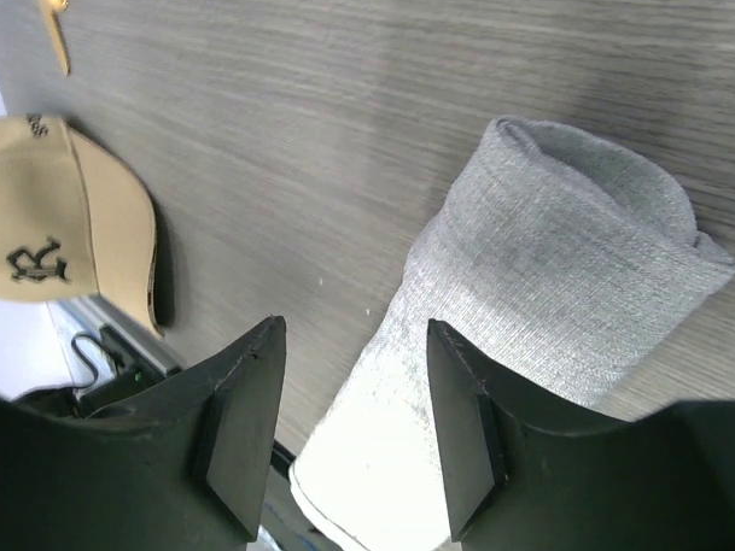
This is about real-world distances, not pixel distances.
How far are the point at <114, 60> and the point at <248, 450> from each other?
32.5 centimeters.
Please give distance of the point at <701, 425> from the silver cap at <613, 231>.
Not in the image.
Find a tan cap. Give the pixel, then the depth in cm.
<47, 224>, 37.2 centimeters
